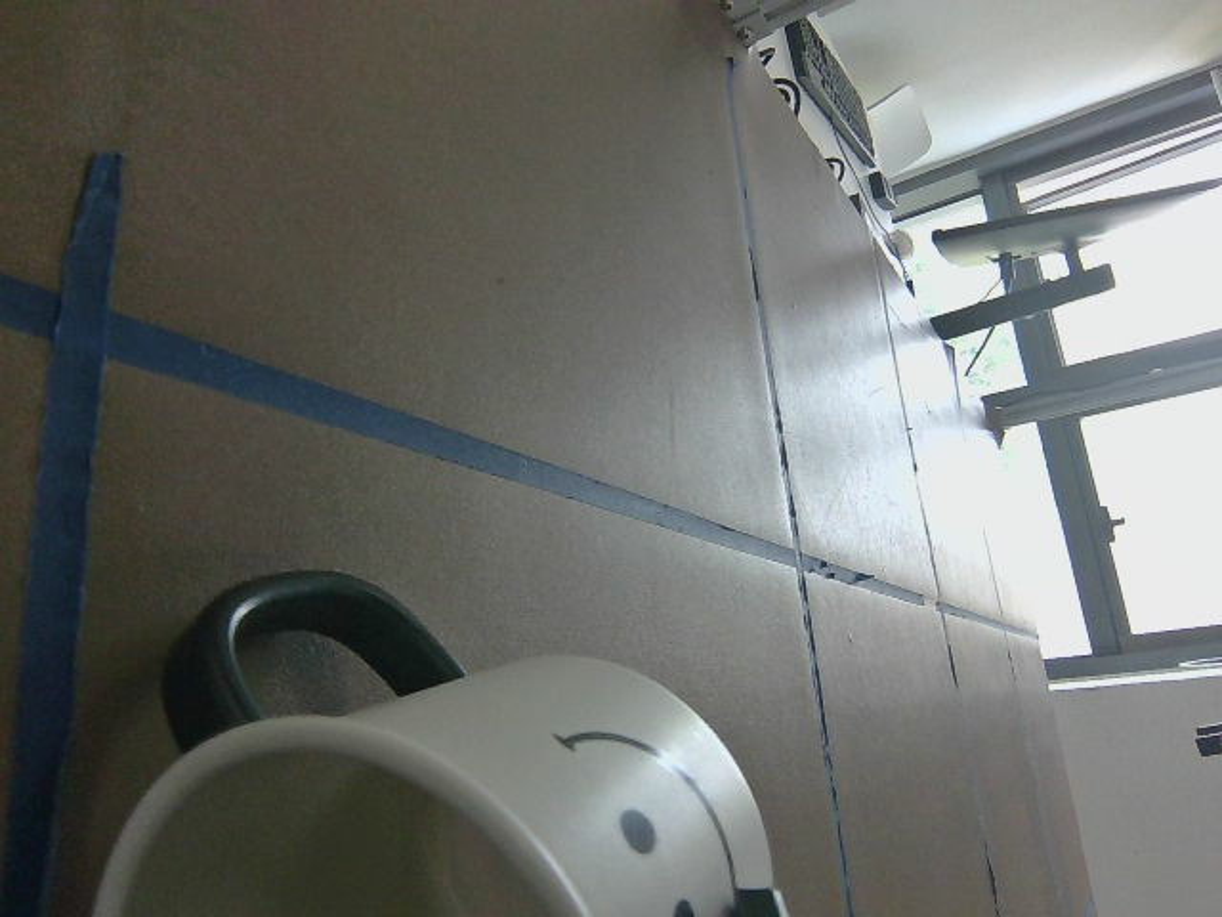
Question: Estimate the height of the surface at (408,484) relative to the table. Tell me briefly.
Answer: Its height is 0.0 centimeters.

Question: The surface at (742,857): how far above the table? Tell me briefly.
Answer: It's 9.1 centimeters up.

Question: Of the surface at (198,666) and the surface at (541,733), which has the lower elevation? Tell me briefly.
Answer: It's the surface at (198,666).

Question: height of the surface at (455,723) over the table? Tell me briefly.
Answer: It's 6.9 centimeters up.

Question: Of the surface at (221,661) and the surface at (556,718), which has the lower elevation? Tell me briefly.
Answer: It's the surface at (221,661).

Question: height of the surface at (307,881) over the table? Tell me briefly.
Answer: Its height is 2.0 centimeters.

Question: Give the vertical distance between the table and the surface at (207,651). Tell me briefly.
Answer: It's 1.6 centimeters up.

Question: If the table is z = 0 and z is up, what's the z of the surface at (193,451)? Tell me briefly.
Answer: Its height is 0.0 centimeters.

